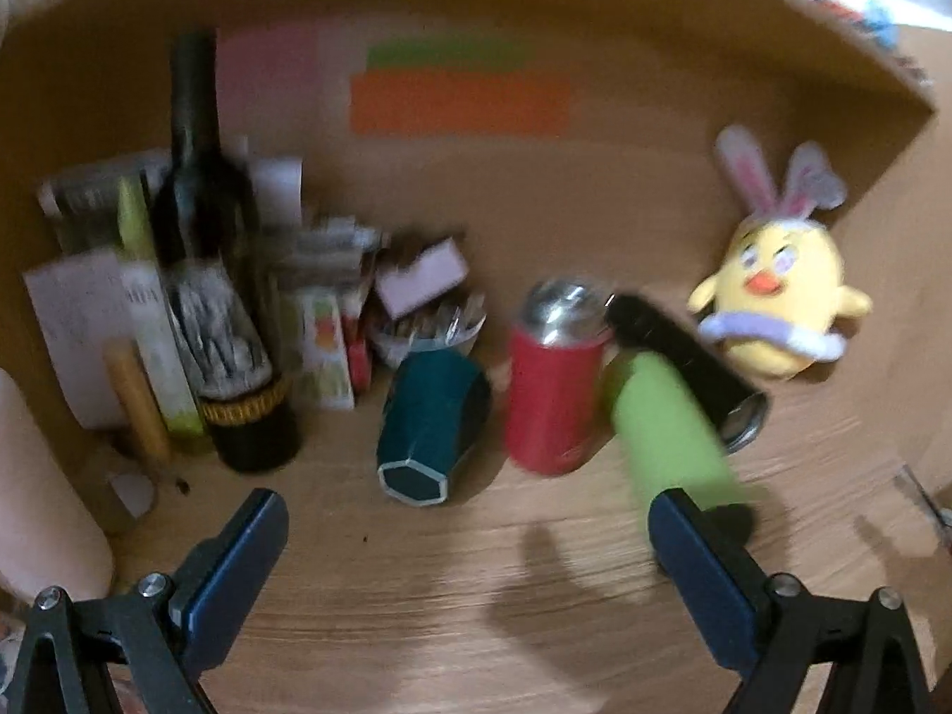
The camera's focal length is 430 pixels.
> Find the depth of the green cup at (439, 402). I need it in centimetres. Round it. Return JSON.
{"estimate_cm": 27}
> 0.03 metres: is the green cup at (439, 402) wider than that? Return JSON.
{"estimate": true}
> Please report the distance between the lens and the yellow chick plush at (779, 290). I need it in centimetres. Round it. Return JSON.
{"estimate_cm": 34}
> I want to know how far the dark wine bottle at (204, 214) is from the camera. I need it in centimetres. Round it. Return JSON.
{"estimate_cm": 19}
